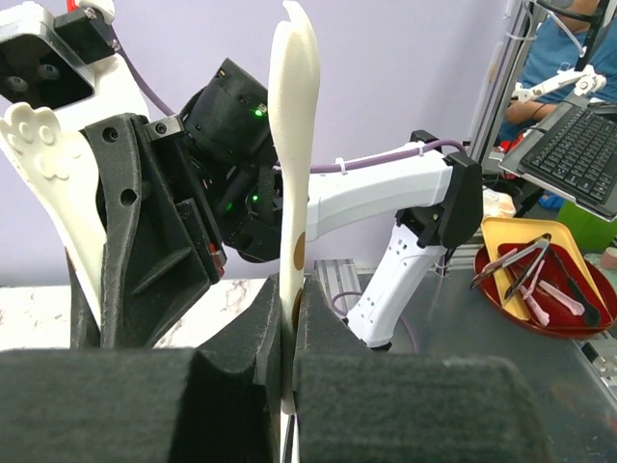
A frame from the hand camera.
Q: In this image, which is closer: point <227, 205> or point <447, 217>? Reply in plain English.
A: Point <227, 205> is closest.
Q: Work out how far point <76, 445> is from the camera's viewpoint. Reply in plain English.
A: 2.9 centimeters from the camera.
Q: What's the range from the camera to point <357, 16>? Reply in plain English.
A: It's 57.9 centimeters away.
